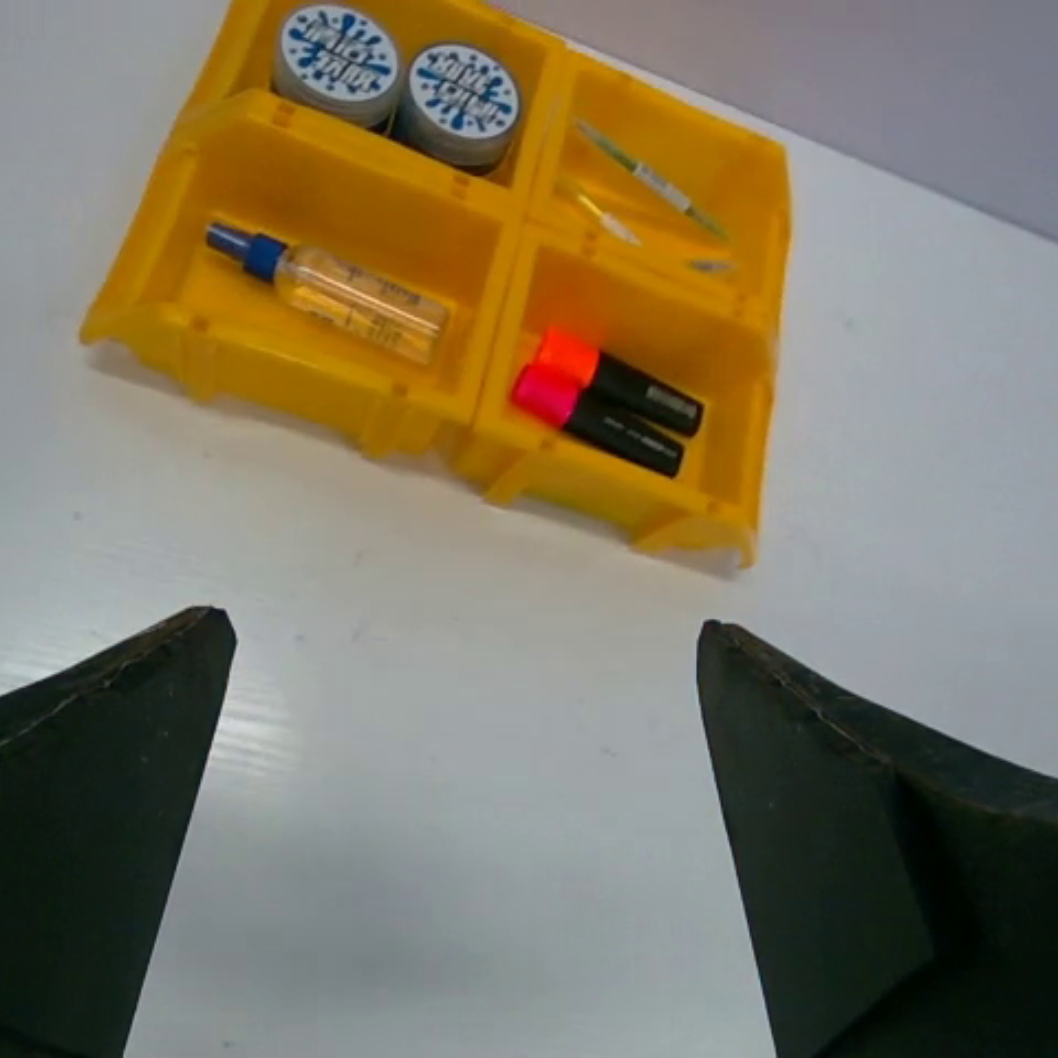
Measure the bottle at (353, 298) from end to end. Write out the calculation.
True size ≈ 12.9 cm
Opposite edges: (207, 232), (439, 338)
Size in the image = √((439 − 207)² + (338 − 232)²) = 255 px
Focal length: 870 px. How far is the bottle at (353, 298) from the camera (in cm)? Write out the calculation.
Depth = focal length × true size ÷ size in the image = 870 × 12.9 ÷ 255 = 44.0 cm
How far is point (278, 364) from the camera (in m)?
0.377
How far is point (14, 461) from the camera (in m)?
0.396
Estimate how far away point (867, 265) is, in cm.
60.7
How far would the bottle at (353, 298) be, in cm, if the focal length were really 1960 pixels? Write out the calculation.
Depth = focal length × true size ÷ size in the image = 1960 × 12.9 ÷ 255 = 99.2 cm
